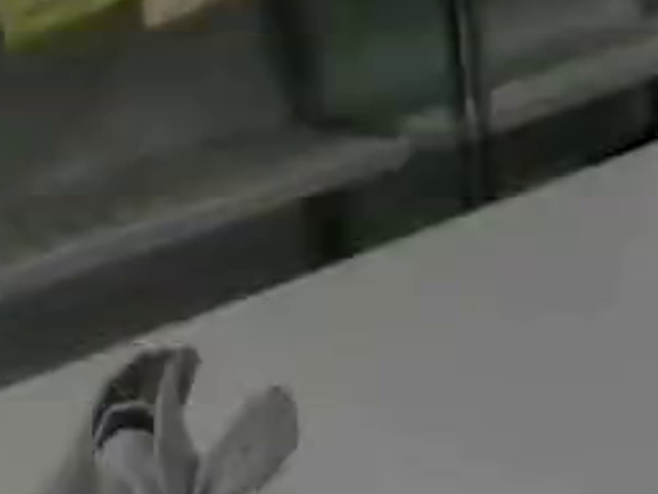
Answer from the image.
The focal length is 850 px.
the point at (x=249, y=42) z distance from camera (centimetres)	165.6
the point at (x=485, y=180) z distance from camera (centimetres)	139.0
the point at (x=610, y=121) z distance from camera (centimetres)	218.2
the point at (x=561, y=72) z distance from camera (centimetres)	174.6
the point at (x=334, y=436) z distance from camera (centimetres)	46.7
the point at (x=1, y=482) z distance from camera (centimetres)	45.8
